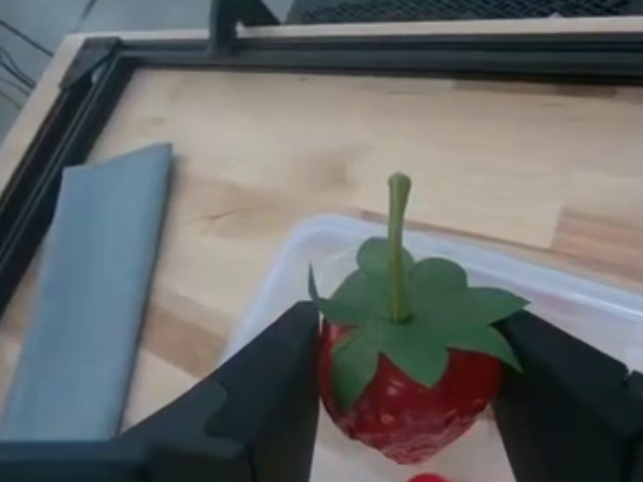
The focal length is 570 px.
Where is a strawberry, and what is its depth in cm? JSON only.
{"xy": [413, 351], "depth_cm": 8.8}
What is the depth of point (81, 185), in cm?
46.9
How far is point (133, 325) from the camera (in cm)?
39.5
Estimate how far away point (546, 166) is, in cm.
30.1
